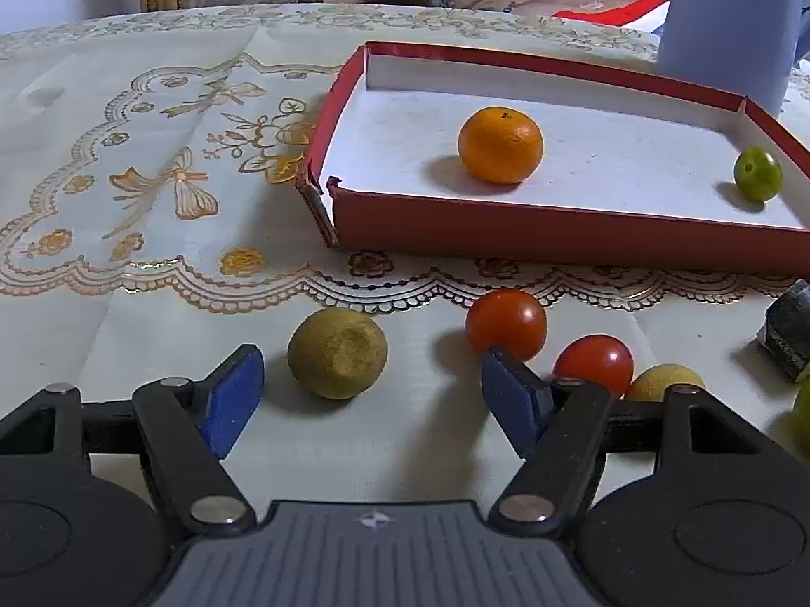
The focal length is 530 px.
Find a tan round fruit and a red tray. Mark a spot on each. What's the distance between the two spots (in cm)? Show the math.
Tan round fruit: pixel (336, 354), depth ~ 14.8 cm
Red tray: pixel (589, 236), depth ~ 20.0 cm
Offset across the image ~ 10.3 cm
Depth offset = 20.0 - 14.8 = 5.2 cm
Total distance = sqrt(offset across the image**2 + depth offset**2) = sqrt(10.3**2 + 5.2**2) = 11.5 cm
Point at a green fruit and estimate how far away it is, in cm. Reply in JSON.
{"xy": [758, 173], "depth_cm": 25.4}
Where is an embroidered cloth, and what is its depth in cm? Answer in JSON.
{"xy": [97, 182], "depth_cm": 25.6}
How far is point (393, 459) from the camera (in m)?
0.14
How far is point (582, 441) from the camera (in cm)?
7.5
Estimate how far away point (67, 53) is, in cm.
45.4
